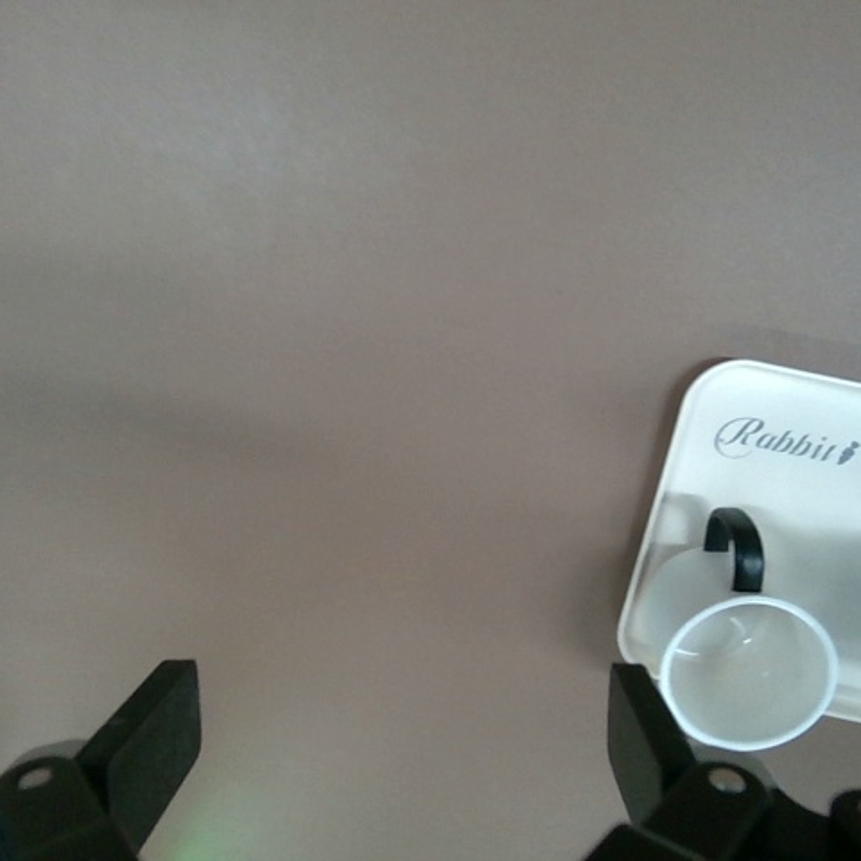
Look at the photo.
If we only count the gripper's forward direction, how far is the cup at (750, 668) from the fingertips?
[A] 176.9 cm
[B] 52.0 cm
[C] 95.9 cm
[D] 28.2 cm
D
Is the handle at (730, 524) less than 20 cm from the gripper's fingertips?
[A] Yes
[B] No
B
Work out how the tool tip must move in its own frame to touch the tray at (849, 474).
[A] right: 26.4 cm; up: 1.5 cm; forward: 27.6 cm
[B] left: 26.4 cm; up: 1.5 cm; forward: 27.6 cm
A
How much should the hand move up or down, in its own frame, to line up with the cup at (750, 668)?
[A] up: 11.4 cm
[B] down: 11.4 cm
B
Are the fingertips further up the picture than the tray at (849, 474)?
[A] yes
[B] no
B
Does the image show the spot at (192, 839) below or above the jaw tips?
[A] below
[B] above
A
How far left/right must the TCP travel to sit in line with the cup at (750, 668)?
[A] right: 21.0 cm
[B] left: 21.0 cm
A
